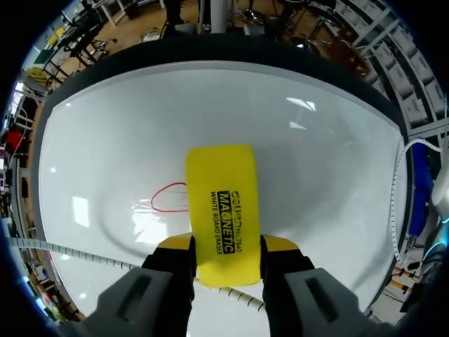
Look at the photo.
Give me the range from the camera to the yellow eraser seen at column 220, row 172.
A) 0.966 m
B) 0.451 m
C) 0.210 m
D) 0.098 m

D) 0.098 m

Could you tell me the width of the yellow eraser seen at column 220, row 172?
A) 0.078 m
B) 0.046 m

B) 0.046 m

